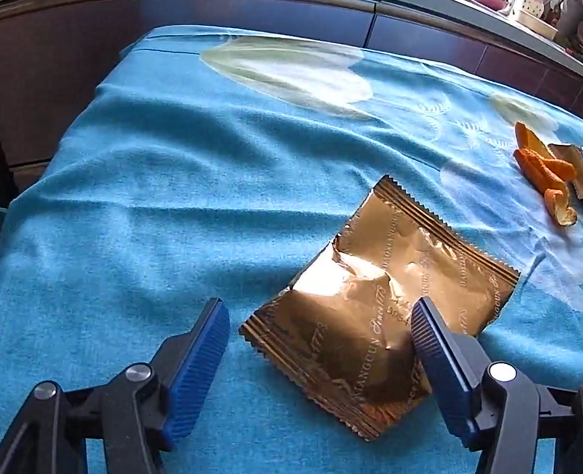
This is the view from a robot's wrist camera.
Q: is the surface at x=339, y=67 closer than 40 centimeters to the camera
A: Yes
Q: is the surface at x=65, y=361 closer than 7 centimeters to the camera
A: No
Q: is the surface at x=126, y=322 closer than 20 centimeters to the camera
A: Yes
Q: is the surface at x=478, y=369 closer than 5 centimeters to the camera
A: No
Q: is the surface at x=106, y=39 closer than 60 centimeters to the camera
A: Yes
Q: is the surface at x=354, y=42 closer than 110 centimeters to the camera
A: Yes
